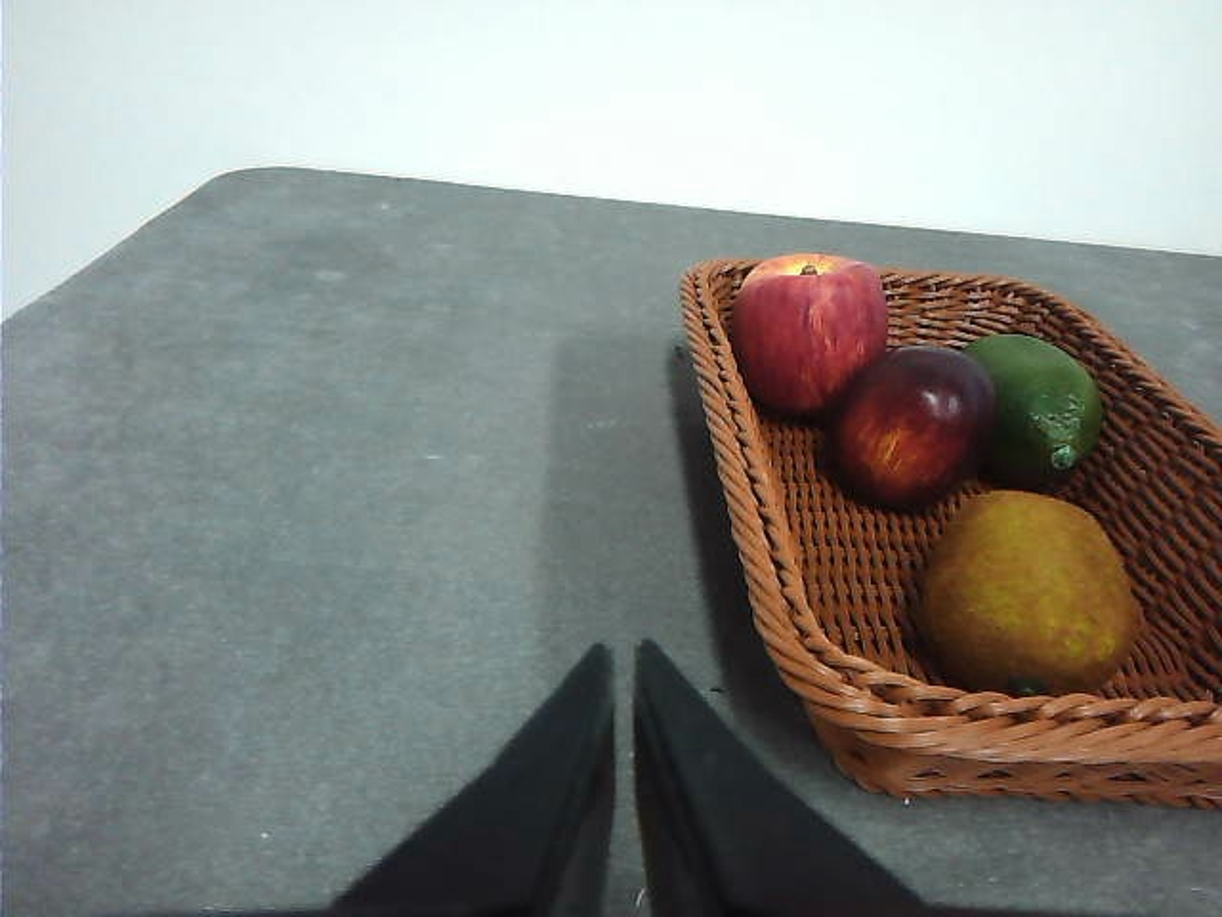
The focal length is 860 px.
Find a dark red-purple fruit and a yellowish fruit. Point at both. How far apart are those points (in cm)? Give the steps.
Dark red-purple fruit: at (909, 421), depth ≈ 32.4 cm
Yellowish fruit: at (1026, 593), depth ≈ 25.0 cm
Difference in the image plane ≈ 5.4 cm
Depth difference = 32.4 - 25.0 = 7.4 cm
Total distance = sqrt(difference in the image plane^2 + depth difference^2) = sqrt(5.4^2 + 7.4^2) = 9.2 cm
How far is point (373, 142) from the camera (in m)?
0.682
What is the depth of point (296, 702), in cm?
25.6
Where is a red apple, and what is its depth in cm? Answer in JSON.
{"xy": [808, 327], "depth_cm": 36.7}
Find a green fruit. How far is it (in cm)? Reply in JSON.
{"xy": [1037, 405], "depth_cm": 34.6}
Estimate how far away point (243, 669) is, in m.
0.263
